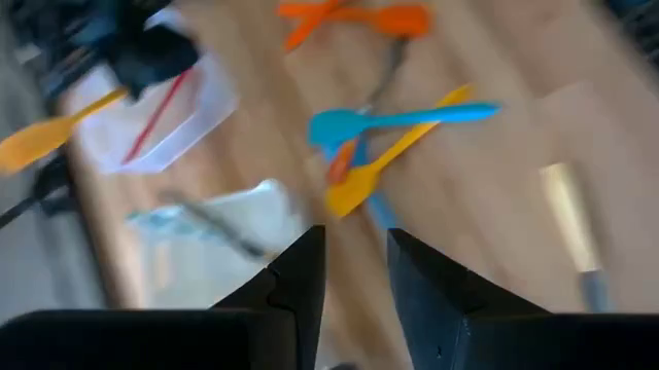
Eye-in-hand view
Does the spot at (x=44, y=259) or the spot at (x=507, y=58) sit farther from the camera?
spot at (x=44, y=259)
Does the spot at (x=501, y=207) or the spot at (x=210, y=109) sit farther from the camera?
spot at (x=210, y=109)
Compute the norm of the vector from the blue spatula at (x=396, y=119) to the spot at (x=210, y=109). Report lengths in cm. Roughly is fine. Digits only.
27
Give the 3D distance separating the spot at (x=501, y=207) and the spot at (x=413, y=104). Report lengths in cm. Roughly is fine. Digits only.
15
